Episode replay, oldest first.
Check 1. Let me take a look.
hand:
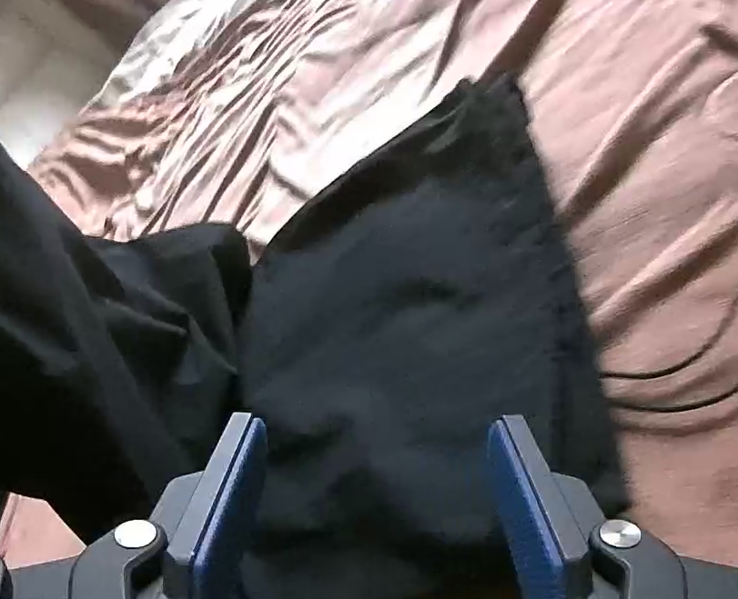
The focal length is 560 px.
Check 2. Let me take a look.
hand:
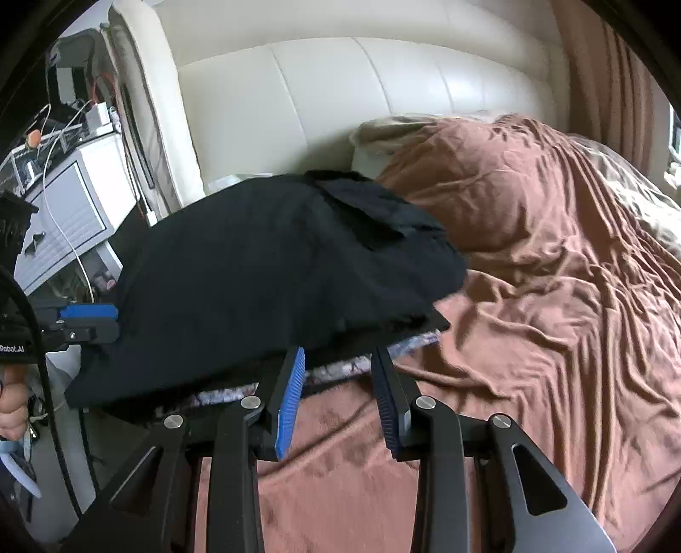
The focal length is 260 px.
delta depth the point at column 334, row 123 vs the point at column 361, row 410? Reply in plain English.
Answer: My estimate is 31.4 cm.
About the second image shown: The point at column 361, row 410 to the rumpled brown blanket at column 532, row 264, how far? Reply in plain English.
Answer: I get 35.2 cm.
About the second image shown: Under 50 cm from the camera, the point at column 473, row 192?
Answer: Yes.
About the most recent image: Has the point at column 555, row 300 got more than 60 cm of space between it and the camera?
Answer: No.
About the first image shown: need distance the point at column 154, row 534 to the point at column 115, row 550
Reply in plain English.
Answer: roughly 0.7 cm
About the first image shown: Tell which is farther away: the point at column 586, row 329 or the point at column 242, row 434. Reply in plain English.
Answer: The point at column 586, row 329 is further away.
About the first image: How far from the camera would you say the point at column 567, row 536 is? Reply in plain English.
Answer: Approximately 7.6 cm.
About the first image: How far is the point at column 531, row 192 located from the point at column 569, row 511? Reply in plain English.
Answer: Around 20.0 cm.
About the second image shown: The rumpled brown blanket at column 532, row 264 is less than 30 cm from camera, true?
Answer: No.
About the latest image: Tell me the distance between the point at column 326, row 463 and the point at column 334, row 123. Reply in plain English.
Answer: roughly 68.0 cm
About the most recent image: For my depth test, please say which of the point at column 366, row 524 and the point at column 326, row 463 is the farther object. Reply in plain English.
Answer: The point at column 326, row 463 lies farther out.
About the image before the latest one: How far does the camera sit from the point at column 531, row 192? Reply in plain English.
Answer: Roughly 25.9 cm from the viewpoint.
